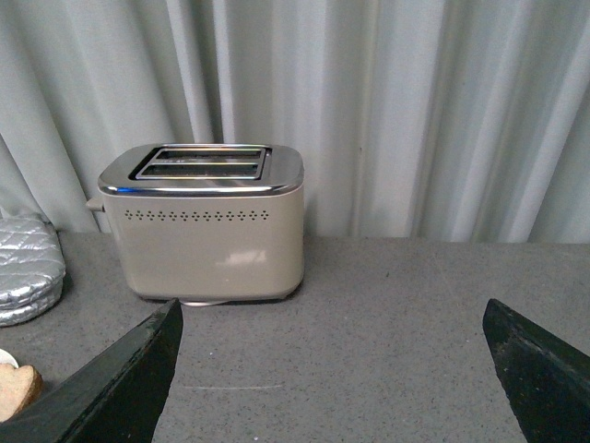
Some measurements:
what is distance between the point at (81, 231) and the point at (273, 246)
A. 43.5 centimetres
B. 95.4 centimetres

A

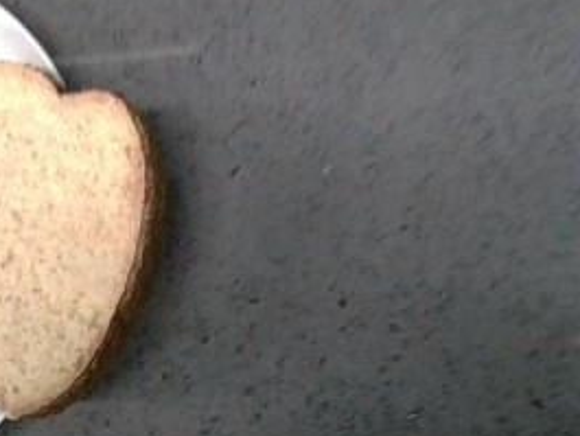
what is distance between the point at (574, 404) and the point at (62, 154)
A. 73.4 centimetres
B. 157.9 centimetres
C. 15.8 centimetres
D. 34.1 centimetres

C

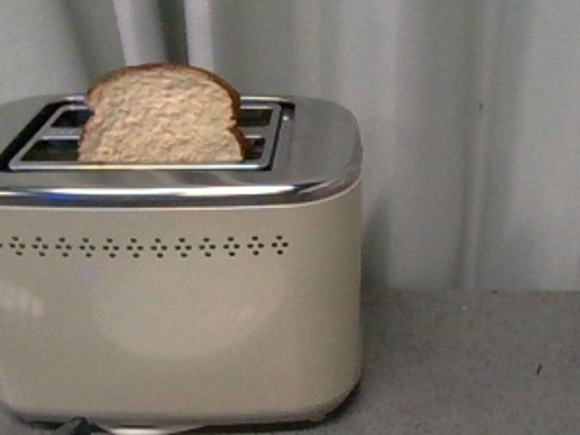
what is distance between the point at (425, 286) and the point at (12, 401)
A. 58.9 centimetres
B. 35.3 centimetres
C. 21.2 centimetres

B

